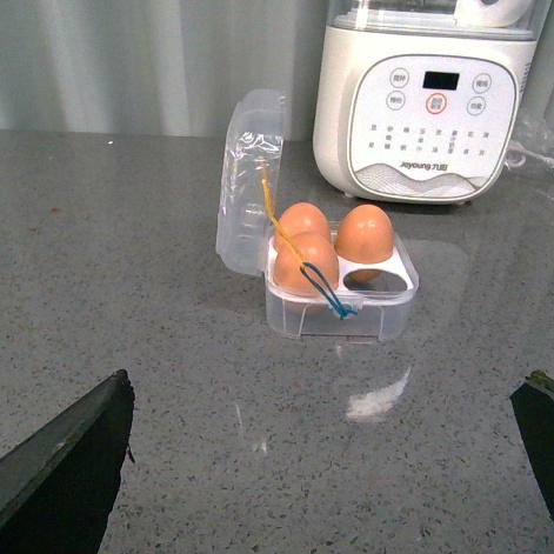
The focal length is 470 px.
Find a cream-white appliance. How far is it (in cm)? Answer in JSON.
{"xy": [421, 85], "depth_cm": 41.8}
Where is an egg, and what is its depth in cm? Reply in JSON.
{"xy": [301, 218], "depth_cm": 32.6}
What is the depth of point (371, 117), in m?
0.434
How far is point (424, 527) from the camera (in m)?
0.203
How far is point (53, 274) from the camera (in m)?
0.364
